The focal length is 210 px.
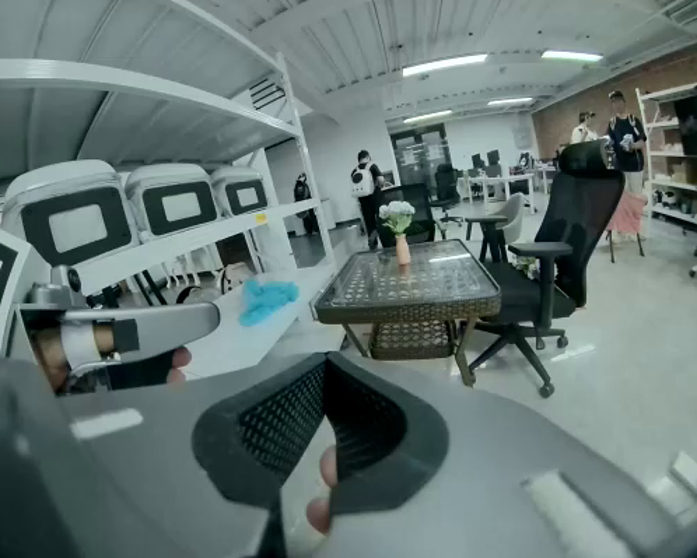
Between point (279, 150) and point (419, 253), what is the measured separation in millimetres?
4879

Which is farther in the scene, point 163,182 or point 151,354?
point 163,182

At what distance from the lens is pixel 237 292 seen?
110.7cm

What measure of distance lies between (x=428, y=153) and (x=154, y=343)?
615.6 centimetres

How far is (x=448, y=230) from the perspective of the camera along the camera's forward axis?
11.505 ft

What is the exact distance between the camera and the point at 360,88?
8.998ft

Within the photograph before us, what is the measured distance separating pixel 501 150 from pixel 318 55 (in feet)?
16.737

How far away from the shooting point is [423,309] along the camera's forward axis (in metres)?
0.638

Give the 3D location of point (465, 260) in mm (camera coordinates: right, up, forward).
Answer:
(488, 66, 830)

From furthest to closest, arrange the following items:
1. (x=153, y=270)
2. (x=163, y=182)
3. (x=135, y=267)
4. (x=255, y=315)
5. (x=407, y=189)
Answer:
1. (x=153, y=270)
2. (x=407, y=189)
3. (x=255, y=315)
4. (x=163, y=182)
5. (x=135, y=267)

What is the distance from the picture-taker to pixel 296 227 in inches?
188.57

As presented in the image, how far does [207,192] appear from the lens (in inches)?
23.04

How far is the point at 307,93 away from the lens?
2.367 meters

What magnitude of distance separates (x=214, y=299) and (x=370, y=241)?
113.6cm

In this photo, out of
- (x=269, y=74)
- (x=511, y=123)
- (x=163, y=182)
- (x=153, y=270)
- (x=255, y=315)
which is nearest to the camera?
(x=163, y=182)

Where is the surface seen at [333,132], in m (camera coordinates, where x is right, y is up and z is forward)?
(-0.293, 3.324, 4.103)

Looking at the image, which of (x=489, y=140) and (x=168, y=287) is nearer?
(x=168, y=287)

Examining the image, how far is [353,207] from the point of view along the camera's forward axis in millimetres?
4752

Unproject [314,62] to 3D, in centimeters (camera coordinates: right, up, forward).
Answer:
(-40.1, 283.0, 190.6)

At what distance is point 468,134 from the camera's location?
442.1cm

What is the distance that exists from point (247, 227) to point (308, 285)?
0.515 meters

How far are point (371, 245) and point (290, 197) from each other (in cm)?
398.7

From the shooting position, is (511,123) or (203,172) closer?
(203,172)
